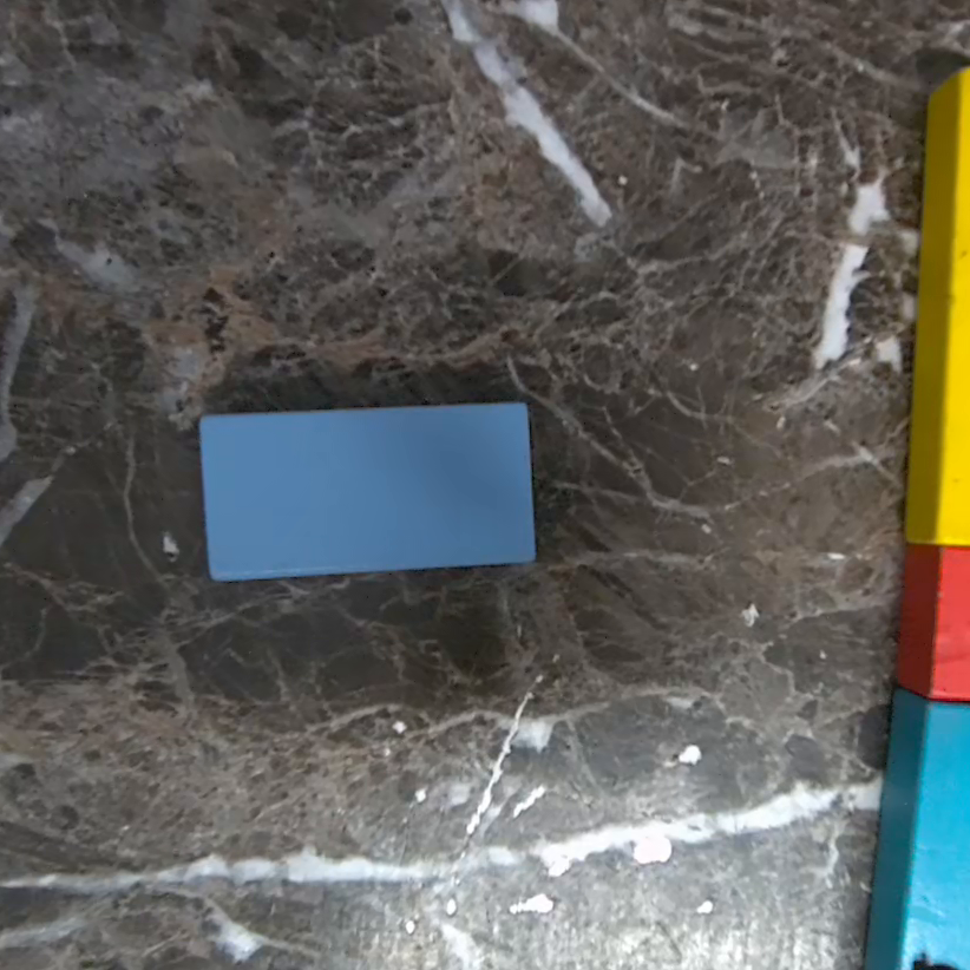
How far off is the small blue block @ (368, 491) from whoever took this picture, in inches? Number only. 5.9
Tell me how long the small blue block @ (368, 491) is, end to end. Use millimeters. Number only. 60
